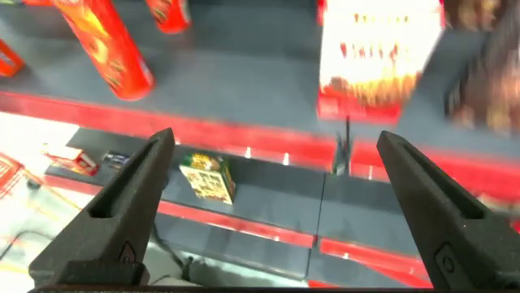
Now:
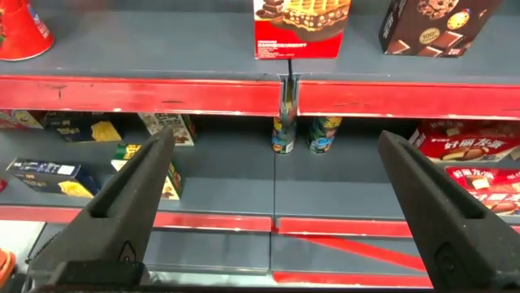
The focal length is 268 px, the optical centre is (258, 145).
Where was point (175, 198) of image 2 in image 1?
[229, 202]
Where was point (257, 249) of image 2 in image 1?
[297, 256]
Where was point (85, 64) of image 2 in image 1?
[173, 106]
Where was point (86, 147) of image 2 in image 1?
hidden
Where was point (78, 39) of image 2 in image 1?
[168, 80]
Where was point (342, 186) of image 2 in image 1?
[390, 218]
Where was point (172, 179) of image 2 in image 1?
[228, 186]
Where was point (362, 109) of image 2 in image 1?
hidden
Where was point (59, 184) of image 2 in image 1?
hidden
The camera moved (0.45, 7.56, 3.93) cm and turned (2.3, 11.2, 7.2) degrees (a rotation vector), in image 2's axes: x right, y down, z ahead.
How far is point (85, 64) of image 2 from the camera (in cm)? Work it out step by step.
Same point in image 1: (173, 106)
Lens distortion: small
Without the rotation = (173, 106) rotated by (-2.3, -11.2, -7.2) degrees = (107, 129)
Disparity in y = 129 - 64 = 65 px
Pixels from centre = 129 - 145 = -16 px
Depth = (focal length * move down - pixels from centre * move ahead) / disparity = (268 * 7.56 - (-16) * 3.93) / 65 = (2026.08 - (-62.88)) / 65 = 2088.96 / 65 = 32.1 cm
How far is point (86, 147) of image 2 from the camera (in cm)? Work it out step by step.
Same point in image 1: hidden, so can't triangulate
Estimated depth: about 76.8 cm
